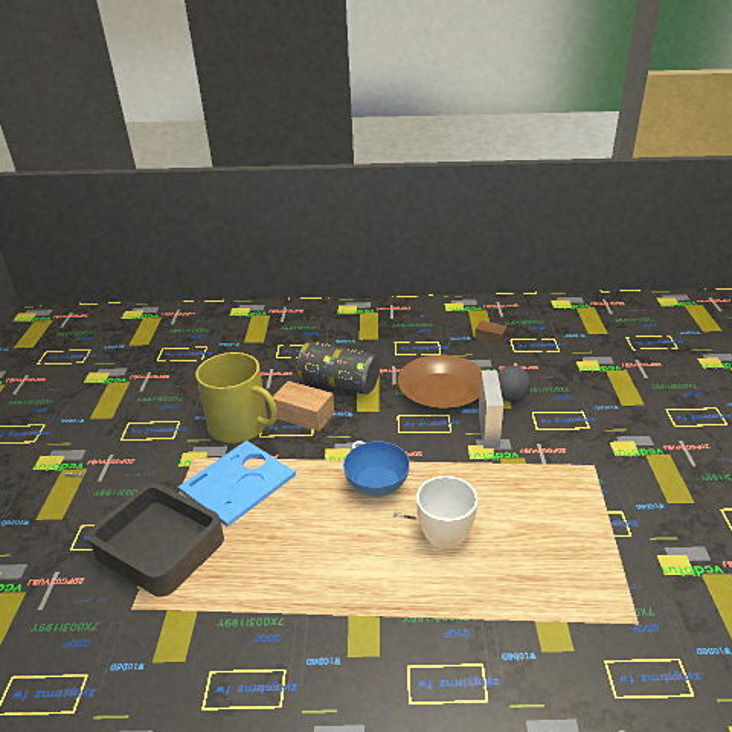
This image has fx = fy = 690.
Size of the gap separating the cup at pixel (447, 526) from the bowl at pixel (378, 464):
43mm
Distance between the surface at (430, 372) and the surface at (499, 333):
158mm
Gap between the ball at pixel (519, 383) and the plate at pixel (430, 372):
12mm
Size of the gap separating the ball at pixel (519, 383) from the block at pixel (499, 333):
127mm
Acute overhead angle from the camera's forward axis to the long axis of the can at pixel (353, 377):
65°
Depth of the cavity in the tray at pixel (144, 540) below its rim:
28mm
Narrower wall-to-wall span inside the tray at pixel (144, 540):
95mm
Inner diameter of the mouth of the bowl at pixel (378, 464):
86mm
